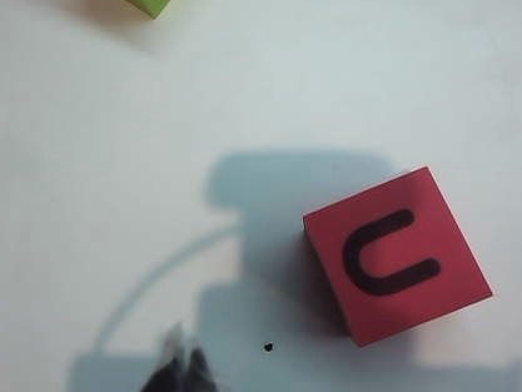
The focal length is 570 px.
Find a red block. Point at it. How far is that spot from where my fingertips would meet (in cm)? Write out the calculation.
Where the fingertips would meet: at (184, 361), depth ≈ 9.6 cm
Red block: at (401, 267), depth ≈ 20.3 cm
Ahead = object depth − fingertip depth = 20.3 − 9.6 = 10.7 cm
Right of the fingertips ≈ 6.7 cm
Down from the fingertips ≈ 0.8 cm
Straight-line distance = √(ahead² + right² + down²) = √(10.7² + 6.7² + 0.8²) = 12.6 cm
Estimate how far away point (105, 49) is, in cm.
29.7
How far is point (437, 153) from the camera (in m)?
0.260
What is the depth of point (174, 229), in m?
0.266
